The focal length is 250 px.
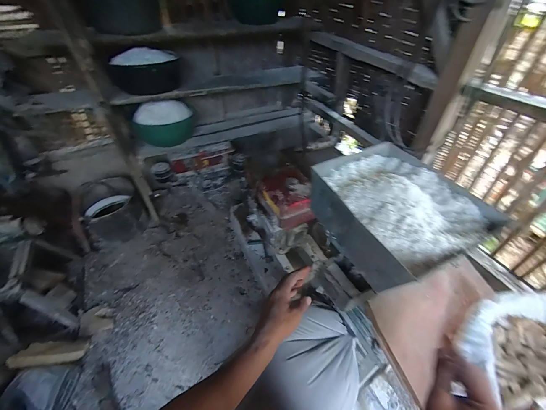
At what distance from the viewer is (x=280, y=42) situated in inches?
75.39

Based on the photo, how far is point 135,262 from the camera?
166.3cm

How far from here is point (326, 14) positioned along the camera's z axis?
1.51 m

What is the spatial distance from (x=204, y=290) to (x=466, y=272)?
1332mm

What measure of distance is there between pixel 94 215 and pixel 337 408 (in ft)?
5.30

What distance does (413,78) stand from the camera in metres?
1.03

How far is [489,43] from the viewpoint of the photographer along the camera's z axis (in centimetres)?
78.2

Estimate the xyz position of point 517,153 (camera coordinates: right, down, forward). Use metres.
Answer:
(0.923, -0.193, 0.928)

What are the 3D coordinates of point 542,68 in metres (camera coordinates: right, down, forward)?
(0.850, -0.432, 0.776)

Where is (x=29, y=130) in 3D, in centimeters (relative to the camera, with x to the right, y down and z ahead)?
(-141.8, -43.1, 142.8)

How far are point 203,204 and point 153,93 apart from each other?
0.93 m

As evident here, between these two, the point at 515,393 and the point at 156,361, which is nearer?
the point at 515,393

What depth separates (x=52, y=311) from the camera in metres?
1.26

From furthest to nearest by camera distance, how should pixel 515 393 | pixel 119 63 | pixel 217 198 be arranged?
pixel 217 198 → pixel 119 63 → pixel 515 393

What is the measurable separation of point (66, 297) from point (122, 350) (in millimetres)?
515

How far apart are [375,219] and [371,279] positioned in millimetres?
103

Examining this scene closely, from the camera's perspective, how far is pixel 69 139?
174.3 centimetres

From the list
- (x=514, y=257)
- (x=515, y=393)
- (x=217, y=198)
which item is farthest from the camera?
(x=217, y=198)

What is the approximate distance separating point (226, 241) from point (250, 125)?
0.87m

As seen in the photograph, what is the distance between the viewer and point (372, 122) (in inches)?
55.18

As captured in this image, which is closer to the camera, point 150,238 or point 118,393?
point 118,393

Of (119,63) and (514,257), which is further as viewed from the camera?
(119,63)

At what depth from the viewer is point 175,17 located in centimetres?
162.2
